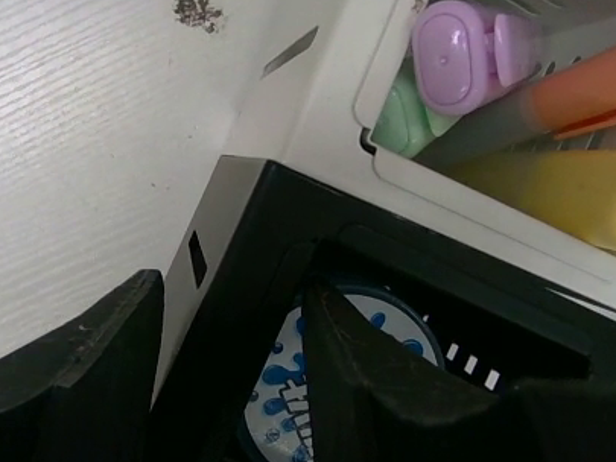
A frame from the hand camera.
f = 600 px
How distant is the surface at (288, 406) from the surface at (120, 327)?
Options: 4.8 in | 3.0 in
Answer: 3.0 in
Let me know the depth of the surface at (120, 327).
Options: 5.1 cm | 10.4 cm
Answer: 10.4 cm
